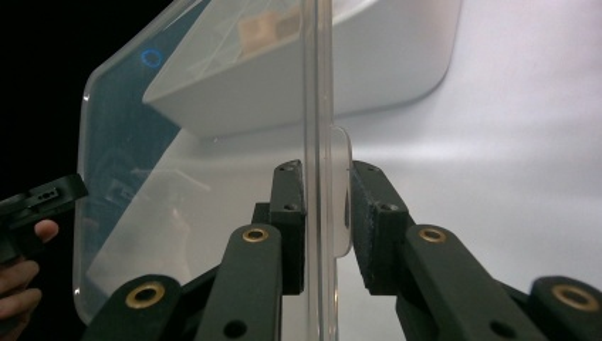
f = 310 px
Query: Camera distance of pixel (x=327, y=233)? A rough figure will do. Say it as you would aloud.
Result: Nine centimetres.
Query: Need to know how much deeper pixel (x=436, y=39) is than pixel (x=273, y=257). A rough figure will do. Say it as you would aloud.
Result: Eleven centimetres.
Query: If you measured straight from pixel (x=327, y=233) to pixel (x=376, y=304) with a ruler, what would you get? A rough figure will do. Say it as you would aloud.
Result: Eight centimetres.
